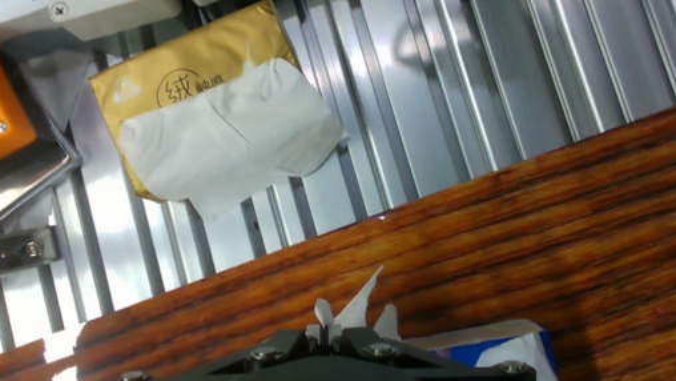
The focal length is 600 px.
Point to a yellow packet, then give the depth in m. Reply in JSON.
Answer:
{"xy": [192, 83], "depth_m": 0.389}

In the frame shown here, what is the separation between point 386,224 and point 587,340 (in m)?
0.16

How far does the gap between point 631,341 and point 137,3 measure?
1.307 ft

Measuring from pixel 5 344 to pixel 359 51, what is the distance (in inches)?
13.40

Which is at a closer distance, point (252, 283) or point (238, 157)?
point (238, 157)

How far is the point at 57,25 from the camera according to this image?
1.362 feet

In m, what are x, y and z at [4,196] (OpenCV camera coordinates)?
(-0.243, 0.004, 0.439)

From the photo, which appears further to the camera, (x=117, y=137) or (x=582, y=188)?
(x=582, y=188)

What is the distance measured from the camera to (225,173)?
40.4 centimetres

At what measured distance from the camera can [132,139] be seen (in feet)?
1.28

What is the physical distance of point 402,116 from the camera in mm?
442

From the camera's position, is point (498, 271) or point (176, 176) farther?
point (498, 271)

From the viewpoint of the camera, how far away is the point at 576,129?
0.43m

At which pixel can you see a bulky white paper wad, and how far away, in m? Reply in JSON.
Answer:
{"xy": [230, 133], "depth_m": 0.388}

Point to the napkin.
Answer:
(357,309)

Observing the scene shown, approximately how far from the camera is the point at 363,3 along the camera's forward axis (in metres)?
0.45

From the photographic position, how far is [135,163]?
0.39 meters

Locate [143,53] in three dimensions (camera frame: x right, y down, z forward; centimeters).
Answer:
(-13.0, -9.1, 39.9)

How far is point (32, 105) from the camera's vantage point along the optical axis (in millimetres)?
442

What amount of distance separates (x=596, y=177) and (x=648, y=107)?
63mm
